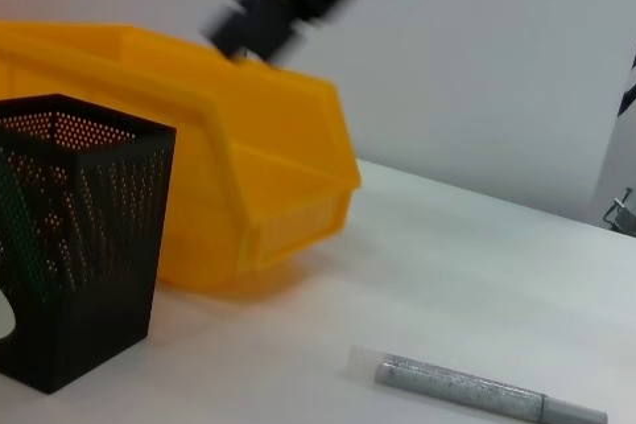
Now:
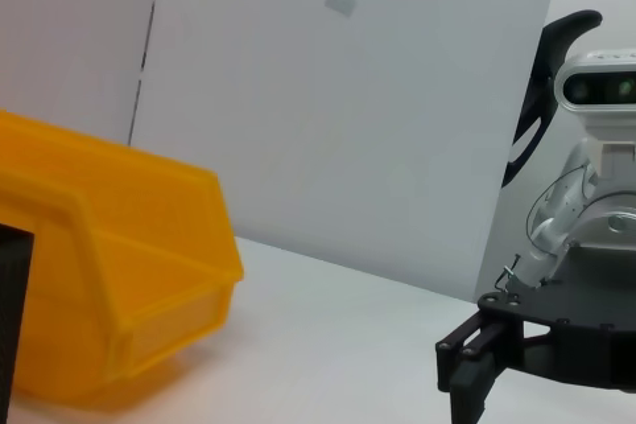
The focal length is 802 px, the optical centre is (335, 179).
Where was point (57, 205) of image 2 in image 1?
[192, 106]
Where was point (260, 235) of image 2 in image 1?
[370, 155]
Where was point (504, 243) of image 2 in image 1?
[617, 175]
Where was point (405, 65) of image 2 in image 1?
out of view
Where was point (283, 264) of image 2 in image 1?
[394, 182]
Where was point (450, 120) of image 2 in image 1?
[568, 37]
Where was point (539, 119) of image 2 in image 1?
out of view
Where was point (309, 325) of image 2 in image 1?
[422, 237]
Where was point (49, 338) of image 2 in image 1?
[186, 232]
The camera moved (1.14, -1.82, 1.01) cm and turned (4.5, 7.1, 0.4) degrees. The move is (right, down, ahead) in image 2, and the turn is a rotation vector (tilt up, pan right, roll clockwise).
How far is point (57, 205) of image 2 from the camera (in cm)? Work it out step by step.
In image 1: (192, 106)
Lens distortion: small
Corrected for the turn = (192, 106) rotated by (-4.5, -7.1, -0.4) degrees = (87, 169)
Disparity in y = 169 - 205 = -36 px
Pixels from centre = 169 - 179 = -10 px
Depth = (focal length × move down - pixels from centre × move ahead) / disparity = (802 × (-1.82) - (-10) × 1.01) / (-36) = (-1459.64 - (-10.1)) / (-36) = -1449.54 / (-36) = 40.3 cm
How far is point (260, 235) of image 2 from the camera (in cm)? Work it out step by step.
In image 1: (370, 155)
Lens distortion: small
Corrected for the turn = (370, 155) rotated by (-4.5, -7.1, -0.4) degrees = (270, 218)
Disparity in y = 218 - 235 = -17 px
Pixels from centre = 218 - 179 = 39 px
Depth = (focal length × move down - pixels from centre × move ahead) / disparity = (802 × (-1.82) - 39 × 1.01) / (-17) = (-1459.64 - 39.39) / (-17) = -1499.03 / (-17) = 88.2 cm
